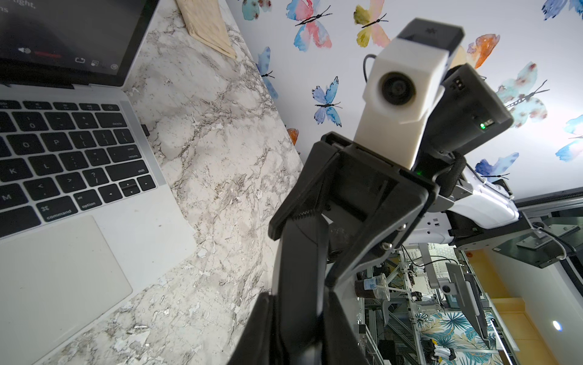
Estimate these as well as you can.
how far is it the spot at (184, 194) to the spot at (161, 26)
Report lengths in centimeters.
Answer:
about 27.4 centimetres
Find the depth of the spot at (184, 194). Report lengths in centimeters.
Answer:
about 30.3 centimetres
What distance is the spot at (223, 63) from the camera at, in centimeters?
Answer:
about 46.8 centimetres
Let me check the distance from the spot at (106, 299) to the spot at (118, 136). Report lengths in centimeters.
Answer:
about 16.4 centimetres
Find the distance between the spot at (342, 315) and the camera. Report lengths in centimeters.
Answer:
about 8.8 centimetres
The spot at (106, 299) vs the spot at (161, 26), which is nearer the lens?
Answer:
the spot at (106, 299)
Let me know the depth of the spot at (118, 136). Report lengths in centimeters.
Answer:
about 23.9 centimetres
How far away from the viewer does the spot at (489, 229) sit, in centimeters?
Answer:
about 33.3 centimetres
